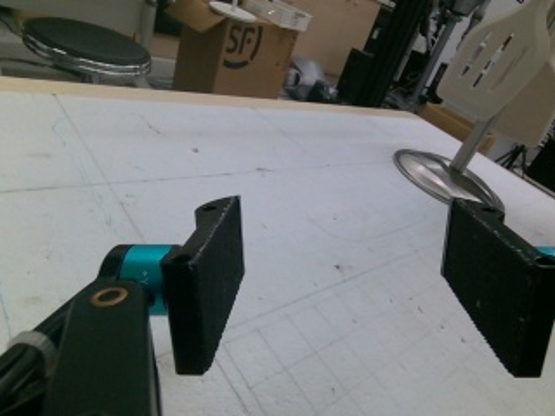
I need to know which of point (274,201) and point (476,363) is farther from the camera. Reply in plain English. Comparing point (274,201) with point (476,363), the object at greater depth is point (274,201).
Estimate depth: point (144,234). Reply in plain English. The depth of point (144,234) is 8.6 in.
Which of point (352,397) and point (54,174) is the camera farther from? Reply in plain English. Of the two, point (352,397) and point (54,174), the farther is point (54,174).
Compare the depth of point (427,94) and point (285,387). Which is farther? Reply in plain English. Of point (427,94) and point (285,387), the more remote from the camera is point (427,94).
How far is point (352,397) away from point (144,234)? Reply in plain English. The direct distance between point (352,397) and point (144,234) works out to 5.5 in.
